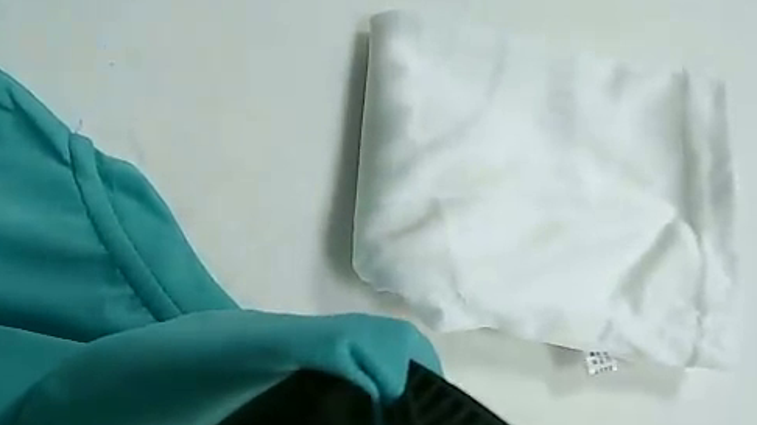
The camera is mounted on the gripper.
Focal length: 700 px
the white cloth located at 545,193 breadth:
15.5 centimeters
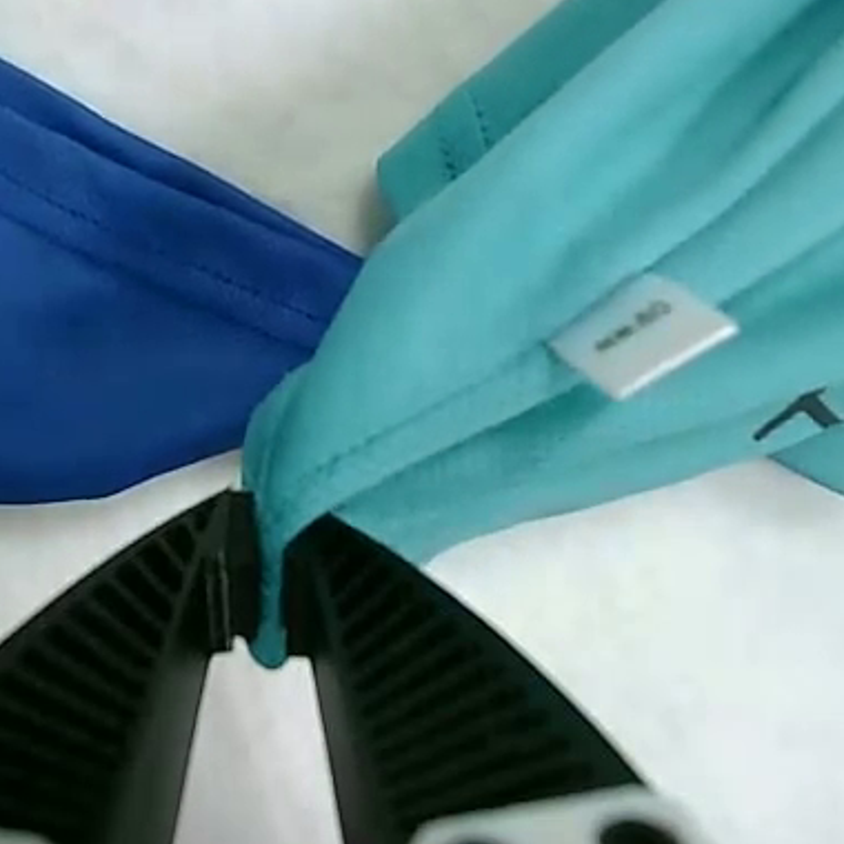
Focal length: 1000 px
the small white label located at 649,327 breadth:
1.8 centimeters
